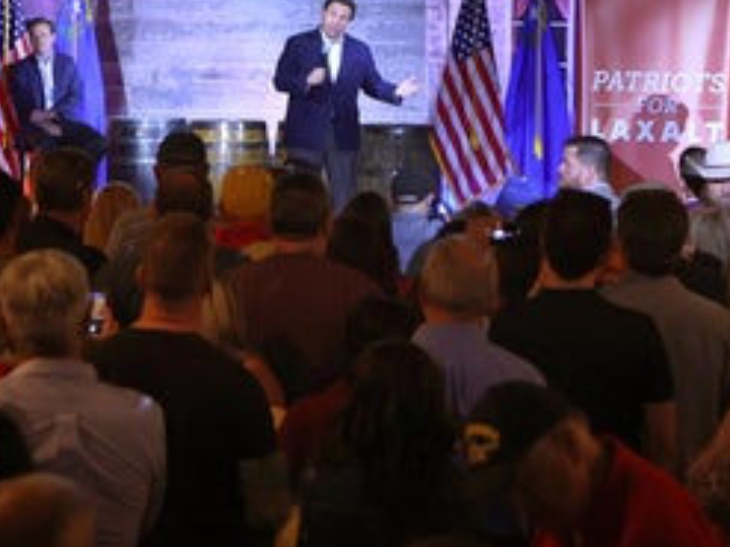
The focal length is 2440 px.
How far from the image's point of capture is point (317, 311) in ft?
20.0

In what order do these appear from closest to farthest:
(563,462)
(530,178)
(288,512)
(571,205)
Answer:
(563,462)
(288,512)
(571,205)
(530,178)

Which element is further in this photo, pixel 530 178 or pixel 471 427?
pixel 530 178

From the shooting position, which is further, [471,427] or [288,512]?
[288,512]

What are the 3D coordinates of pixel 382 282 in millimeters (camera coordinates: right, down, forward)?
(49, 25, 6791)

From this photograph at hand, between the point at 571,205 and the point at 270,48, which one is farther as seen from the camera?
the point at 270,48

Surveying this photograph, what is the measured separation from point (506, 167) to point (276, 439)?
10966mm

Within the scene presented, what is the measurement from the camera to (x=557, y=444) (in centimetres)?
379

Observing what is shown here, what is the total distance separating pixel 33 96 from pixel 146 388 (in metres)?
11.1

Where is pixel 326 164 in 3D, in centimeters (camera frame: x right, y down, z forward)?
(-25, -70, 1566)

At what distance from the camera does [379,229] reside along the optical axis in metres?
6.77

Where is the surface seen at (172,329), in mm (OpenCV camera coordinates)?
(-390, 114, 4949)

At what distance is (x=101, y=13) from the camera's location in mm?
17168

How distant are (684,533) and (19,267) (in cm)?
146

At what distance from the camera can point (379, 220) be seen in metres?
6.79

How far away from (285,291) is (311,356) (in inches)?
7.0

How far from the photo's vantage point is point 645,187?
20.7ft

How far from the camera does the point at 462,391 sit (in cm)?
513

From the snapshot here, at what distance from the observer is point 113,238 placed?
674cm

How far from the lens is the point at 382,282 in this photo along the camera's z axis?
6791 mm

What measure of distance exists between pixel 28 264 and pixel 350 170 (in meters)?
11.2

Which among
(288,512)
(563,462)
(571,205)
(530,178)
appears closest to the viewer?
(563,462)

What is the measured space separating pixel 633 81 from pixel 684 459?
11060 mm
